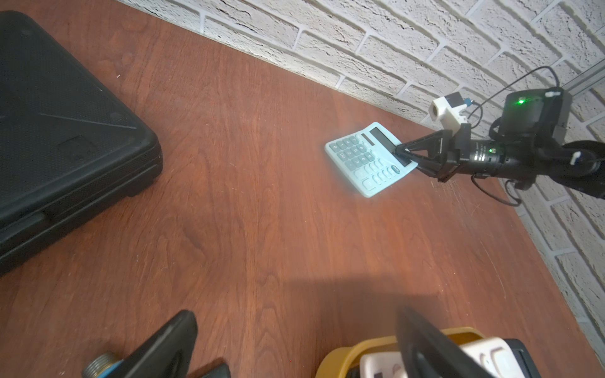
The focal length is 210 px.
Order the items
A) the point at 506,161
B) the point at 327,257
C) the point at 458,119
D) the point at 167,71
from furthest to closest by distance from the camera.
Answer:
the point at 458,119
the point at 506,161
the point at 167,71
the point at 327,257

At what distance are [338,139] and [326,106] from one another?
9.0 cm

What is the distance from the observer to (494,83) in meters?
0.552

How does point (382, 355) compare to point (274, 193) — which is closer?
point (382, 355)

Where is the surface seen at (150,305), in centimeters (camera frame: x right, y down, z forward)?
(-13.8, 9.6, 19.8)

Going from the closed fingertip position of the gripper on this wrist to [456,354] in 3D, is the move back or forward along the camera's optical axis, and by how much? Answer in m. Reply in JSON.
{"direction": "back", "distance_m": 0.027}

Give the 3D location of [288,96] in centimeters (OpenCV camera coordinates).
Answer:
(-1.9, -18.2, 41.7)

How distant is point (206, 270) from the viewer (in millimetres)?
230

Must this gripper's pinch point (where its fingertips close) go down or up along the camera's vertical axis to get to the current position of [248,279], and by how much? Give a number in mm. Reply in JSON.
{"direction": "down", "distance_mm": 40}

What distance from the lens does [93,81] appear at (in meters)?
0.205

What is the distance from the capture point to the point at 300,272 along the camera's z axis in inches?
10.67

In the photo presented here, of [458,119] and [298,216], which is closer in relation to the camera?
[298,216]

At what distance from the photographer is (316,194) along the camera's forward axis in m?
0.337

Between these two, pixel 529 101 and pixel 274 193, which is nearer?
pixel 274 193

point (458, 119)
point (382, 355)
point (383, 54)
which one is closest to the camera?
point (382, 355)

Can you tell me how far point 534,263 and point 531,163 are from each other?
346mm

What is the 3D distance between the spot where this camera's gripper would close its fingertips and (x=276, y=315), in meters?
0.164

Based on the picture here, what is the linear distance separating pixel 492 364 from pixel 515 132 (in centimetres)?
36.0

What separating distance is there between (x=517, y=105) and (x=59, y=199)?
1.943 feet

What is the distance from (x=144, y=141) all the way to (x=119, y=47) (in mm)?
225

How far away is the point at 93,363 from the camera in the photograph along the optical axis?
0.533 ft

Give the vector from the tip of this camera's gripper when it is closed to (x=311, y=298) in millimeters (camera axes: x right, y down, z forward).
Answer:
(17, 70, 167)

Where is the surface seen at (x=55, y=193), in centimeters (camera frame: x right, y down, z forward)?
(-18.0, -0.1, 15.7)

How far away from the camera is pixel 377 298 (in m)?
0.300

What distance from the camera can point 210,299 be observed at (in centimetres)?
21.9

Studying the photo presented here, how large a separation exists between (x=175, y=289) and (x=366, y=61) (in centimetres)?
56.0

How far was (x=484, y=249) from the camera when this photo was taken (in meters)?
0.463
